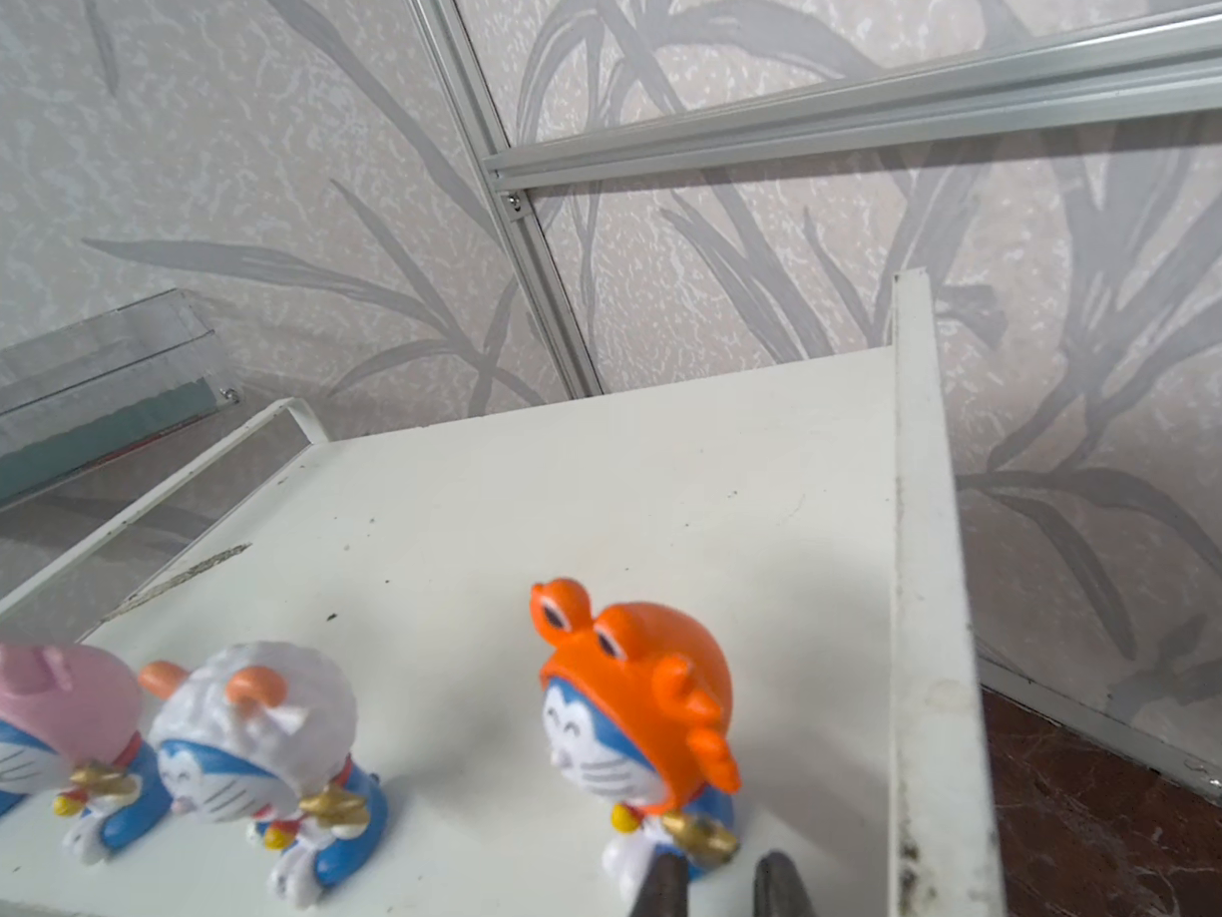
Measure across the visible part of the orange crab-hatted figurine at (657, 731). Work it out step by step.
Physical size ≈ 2.6 cm
Edge pixels: (550, 742), (728, 724)
Apparent size = sqrt((728 - 550)^2 + (742 - 724)^2) = 179 px
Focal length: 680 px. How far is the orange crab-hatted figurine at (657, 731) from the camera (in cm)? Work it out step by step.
Depth = focal length * physical size / apparent size = 680 * 2.6 / 179 = 9.9 cm
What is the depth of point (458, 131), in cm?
67.1
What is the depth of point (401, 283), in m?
0.673
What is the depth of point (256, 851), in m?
0.139
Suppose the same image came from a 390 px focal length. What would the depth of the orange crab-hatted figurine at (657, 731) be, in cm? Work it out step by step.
Depth = focal length * physical size / apparent size = 390 * 2.6 / 179 = 5.7 cm
